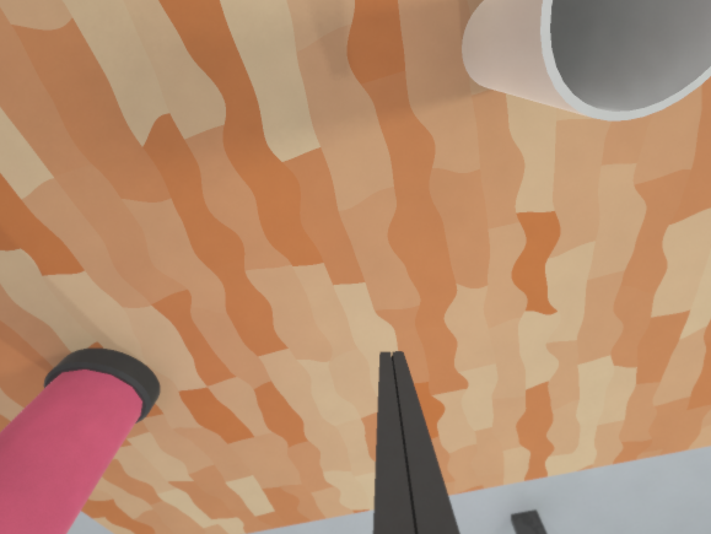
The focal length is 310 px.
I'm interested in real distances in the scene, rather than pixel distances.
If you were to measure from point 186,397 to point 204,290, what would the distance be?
5.49 inches

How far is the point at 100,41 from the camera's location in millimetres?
182

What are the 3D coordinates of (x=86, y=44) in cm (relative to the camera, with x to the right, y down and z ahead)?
(-15.5, -12.9, 18.3)

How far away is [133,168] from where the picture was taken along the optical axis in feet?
0.715

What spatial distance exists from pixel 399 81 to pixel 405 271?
140 millimetres

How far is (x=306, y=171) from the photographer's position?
0.220 m

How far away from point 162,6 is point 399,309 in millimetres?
260

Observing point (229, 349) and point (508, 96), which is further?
point (229, 349)

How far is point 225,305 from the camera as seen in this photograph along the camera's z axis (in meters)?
0.276

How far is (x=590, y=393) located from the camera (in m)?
0.345

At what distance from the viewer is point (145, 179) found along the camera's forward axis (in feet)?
0.727

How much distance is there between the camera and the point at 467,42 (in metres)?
0.172

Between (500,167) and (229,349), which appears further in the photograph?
(229,349)

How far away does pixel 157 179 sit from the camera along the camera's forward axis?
22.2cm

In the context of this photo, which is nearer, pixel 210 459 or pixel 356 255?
pixel 356 255

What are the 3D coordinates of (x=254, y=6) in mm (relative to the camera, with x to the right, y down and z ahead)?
(-56, -147, 174)

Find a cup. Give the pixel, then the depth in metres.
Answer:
(609, 33), 0.137 metres

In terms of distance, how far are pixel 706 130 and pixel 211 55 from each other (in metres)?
0.336
